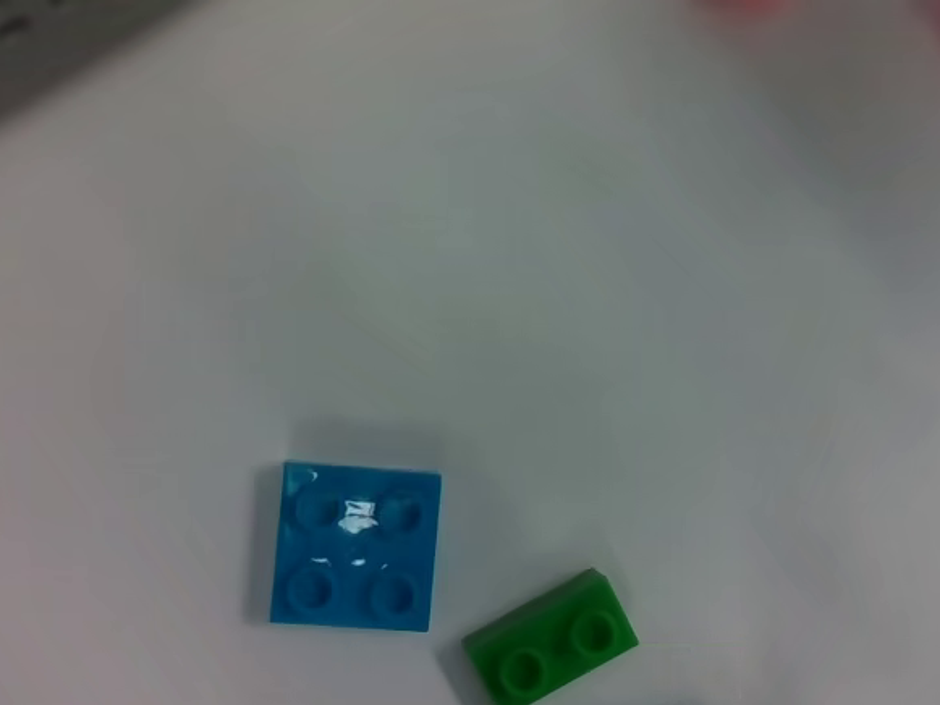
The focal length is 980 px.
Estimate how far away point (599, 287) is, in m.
0.204
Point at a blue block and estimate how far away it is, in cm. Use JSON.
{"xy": [356, 545], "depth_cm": 19.2}
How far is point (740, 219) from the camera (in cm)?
20.7
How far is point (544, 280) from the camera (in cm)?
20.3
